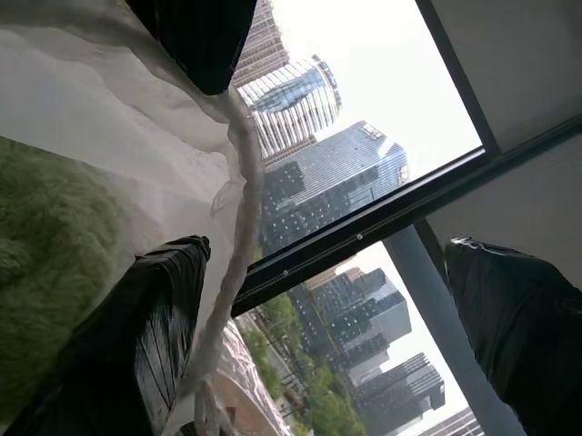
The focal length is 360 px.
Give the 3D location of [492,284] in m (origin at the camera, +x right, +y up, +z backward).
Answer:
(0.045, -0.014, -0.078)

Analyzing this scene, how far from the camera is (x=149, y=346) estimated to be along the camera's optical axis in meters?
0.065

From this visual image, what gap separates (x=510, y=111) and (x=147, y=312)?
3.283 ft

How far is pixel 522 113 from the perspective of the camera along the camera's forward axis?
0.844m

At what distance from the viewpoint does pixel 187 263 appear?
0.089m

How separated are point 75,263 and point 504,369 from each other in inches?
5.18

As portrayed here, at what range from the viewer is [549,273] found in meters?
0.070

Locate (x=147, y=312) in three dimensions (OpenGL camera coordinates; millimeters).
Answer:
(-25, -16, -65)

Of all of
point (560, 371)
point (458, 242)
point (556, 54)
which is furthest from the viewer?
point (556, 54)

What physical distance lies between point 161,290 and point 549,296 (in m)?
0.072

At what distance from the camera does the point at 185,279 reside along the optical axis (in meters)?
0.086

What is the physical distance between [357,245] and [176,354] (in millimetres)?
785

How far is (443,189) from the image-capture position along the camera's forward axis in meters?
0.849

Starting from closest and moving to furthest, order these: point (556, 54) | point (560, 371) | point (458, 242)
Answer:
1. point (560, 371)
2. point (458, 242)
3. point (556, 54)

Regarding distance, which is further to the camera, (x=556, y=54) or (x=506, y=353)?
(x=556, y=54)

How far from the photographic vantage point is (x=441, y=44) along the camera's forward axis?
2.783ft

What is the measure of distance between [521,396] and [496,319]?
0.015 m

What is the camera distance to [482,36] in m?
0.830

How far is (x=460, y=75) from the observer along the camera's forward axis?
33.44 inches

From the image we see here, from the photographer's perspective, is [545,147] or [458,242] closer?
[458,242]

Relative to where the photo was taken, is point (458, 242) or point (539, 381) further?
point (458, 242)

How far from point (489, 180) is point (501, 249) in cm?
88.7

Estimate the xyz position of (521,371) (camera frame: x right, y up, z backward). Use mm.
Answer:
(47, -30, -71)
